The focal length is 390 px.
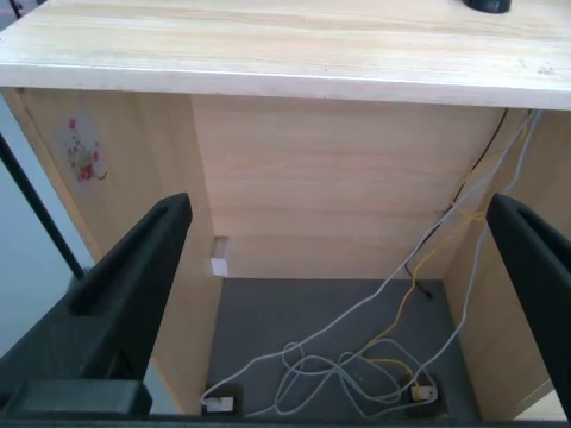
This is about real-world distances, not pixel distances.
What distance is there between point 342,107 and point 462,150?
31.8cm

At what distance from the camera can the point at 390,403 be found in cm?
104.7

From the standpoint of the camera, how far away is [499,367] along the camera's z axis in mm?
952

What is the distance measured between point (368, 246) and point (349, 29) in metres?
0.89

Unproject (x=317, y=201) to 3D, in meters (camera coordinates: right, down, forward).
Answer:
(0.086, -0.032, 1.046)

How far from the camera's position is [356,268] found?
125.5cm

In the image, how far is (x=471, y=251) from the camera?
3.593ft

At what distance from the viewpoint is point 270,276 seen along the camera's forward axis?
1.29 meters

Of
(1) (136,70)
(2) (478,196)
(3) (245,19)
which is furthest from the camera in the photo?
(2) (478,196)

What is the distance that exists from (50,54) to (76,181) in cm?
14.0

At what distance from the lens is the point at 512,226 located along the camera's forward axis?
0.12 meters

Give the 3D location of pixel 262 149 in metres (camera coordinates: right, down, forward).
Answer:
(-0.051, -0.150, 0.931)

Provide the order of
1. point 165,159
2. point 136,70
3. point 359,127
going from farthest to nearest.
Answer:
point 359,127
point 165,159
point 136,70

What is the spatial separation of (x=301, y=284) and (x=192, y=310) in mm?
468

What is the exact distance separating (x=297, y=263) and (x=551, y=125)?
0.77 metres

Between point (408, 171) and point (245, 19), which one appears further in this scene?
point (408, 171)

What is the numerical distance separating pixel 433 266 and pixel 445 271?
57 mm

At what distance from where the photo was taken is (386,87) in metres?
0.28

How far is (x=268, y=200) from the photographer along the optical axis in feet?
3.44

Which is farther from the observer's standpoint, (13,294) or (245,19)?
(13,294)

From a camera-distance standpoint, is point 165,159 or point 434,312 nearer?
point 165,159

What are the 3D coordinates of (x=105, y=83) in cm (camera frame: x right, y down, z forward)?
(-12.7, -9.2, 29.0)

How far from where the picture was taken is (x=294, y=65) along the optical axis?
291 mm
